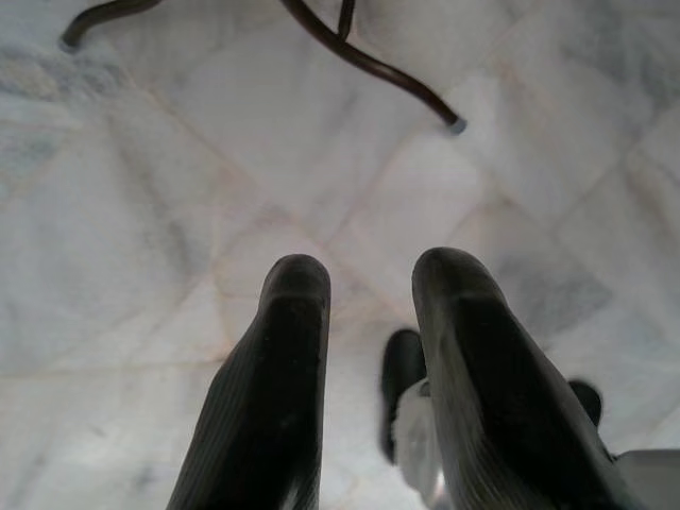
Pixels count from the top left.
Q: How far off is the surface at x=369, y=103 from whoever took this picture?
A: about 67.0 cm
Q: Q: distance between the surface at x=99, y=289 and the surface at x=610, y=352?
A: about 77.4 cm
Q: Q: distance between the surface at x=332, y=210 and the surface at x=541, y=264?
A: about 33.0 cm
